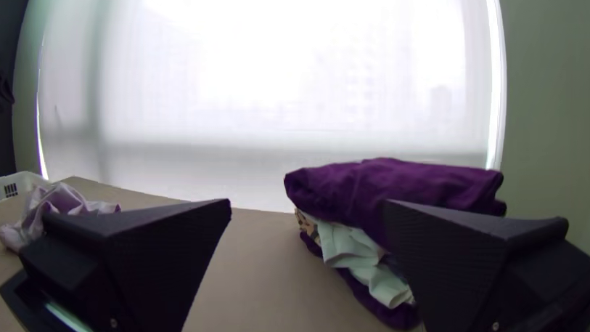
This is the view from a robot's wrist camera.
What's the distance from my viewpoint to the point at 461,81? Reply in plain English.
Looks like 56.8 cm.
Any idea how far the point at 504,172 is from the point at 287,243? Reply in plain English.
It's about 69.2 cm.
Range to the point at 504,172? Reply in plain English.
About 58.4 cm from the camera.
